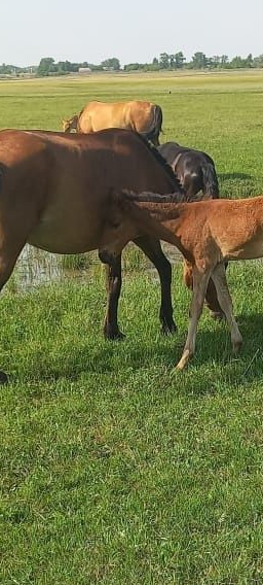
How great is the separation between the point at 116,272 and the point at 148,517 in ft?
11.9

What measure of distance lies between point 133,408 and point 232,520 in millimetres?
1818

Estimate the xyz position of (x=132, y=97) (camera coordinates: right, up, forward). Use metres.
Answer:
(0.07, 13.06, 53.82)

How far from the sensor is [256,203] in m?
6.81

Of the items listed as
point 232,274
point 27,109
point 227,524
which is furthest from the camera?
point 27,109

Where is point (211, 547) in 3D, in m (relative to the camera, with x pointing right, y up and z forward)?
(0.43, -1.38, 4.04)

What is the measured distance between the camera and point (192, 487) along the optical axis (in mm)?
4720

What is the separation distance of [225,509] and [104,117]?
13760 mm

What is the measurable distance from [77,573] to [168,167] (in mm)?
5183

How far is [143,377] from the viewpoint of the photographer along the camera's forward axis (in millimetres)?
6613

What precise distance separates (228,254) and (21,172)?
6.41 ft

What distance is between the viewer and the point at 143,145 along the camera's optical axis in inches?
315

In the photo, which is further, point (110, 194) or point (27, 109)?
point (27, 109)

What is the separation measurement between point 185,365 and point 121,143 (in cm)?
240

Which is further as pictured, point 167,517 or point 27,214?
point 27,214

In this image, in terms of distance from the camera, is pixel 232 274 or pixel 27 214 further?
pixel 232 274

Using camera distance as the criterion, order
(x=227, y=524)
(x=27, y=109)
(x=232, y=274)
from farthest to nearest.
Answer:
(x=27, y=109), (x=232, y=274), (x=227, y=524)

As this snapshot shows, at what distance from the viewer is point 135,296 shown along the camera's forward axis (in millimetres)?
9321

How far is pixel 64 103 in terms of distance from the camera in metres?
46.2

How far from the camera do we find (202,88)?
74392 mm

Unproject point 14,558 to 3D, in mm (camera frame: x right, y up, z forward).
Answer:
(-630, -1428, 4038)

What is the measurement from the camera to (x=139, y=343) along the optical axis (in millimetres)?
7458

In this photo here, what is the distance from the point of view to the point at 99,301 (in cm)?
903
